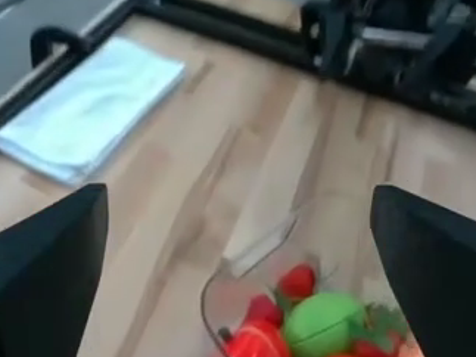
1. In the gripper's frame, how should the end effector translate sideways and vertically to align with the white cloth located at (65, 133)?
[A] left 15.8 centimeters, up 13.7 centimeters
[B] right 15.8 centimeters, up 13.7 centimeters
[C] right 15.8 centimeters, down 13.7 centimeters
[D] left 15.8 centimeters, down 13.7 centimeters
D
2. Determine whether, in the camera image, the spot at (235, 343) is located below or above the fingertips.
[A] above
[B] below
B
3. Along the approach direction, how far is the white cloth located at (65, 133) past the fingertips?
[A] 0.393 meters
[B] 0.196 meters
A
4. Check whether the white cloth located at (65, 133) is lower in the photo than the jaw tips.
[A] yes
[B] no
B
